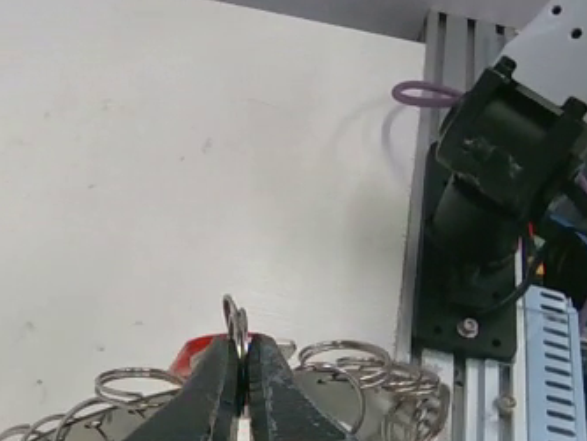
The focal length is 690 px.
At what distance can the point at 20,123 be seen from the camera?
0.55 meters

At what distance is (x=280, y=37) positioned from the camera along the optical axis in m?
0.67

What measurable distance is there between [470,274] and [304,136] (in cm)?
18.2

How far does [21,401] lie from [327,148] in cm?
31.1

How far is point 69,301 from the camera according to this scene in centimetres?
44.8

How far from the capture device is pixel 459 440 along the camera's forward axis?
0.43 meters

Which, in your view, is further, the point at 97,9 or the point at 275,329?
the point at 97,9

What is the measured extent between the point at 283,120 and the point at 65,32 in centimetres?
22.1

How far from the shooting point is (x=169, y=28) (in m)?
0.66

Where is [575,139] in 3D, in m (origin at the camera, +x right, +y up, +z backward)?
(0.157, 0.045, -0.399)

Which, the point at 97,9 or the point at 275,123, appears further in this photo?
the point at 97,9

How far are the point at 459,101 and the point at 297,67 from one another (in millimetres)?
239

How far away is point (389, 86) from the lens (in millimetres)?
642

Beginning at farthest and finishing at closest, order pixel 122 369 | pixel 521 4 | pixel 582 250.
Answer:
1. pixel 521 4
2. pixel 582 250
3. pixel 122 369

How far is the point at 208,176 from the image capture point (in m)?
0.54

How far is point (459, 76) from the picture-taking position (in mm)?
669

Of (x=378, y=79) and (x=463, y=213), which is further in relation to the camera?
(x=378, y=79)

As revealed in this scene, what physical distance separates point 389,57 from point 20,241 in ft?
1.26

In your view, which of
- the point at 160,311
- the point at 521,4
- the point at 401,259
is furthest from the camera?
the point at 521,4

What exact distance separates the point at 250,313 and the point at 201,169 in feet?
0.45

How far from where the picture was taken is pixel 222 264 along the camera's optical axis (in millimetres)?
486

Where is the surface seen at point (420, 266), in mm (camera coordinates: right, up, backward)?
(90, -33, -500)

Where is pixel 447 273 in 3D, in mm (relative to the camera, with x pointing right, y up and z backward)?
(108, -38, -496)
